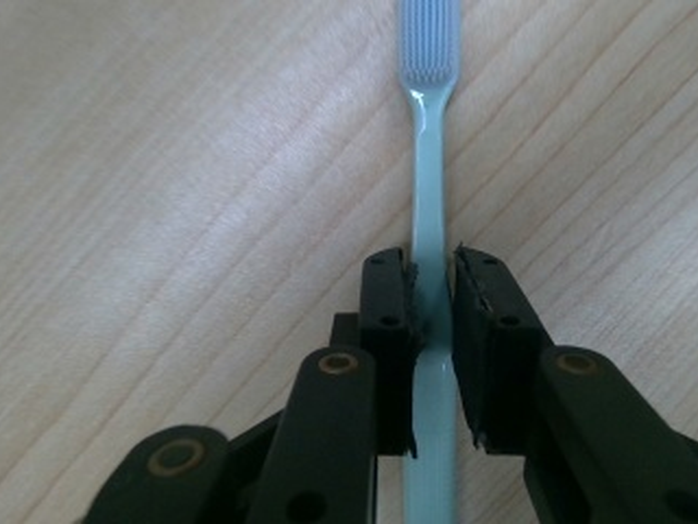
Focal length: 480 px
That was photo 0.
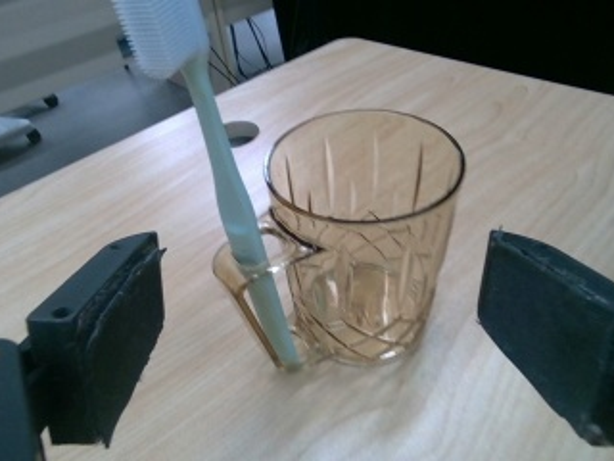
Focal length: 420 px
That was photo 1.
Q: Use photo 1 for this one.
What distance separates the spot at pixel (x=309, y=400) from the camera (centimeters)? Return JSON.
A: {"answer_cm": 19.8}
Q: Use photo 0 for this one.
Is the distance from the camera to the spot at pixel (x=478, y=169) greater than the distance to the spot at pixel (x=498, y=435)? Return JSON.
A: {"answer": true}
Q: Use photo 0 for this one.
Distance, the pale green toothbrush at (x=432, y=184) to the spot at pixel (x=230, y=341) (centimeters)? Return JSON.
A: {"answer_cm": 6.2}
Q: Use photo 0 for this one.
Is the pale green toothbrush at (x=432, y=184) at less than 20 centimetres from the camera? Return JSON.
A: {"answer": true}
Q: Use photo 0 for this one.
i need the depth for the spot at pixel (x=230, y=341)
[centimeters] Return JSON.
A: {"answer_cm": 11.8}
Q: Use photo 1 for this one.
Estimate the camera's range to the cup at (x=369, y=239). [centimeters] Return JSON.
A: {"answer_cm": 14.4}
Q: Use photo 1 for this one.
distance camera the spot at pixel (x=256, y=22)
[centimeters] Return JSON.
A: {"answer_cm": 189.8}
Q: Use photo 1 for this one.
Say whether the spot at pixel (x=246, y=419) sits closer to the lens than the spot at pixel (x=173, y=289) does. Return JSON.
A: {"answer": true}
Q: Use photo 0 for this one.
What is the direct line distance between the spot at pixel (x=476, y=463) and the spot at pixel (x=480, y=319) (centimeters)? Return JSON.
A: {"answer_cm": 5.0}
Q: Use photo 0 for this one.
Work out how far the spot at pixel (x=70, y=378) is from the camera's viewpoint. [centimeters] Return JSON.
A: {"answer_cm": 12.4}
